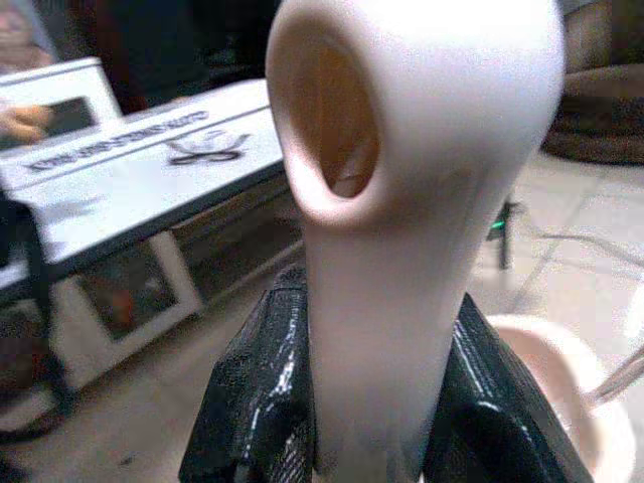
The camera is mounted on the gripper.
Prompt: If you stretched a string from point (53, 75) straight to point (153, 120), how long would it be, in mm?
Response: 351 mm

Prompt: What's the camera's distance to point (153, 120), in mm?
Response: 813 mm

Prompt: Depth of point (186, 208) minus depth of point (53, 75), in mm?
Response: -463 mm

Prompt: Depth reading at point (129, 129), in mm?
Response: 795 mm

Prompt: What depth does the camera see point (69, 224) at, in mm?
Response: 488 mm

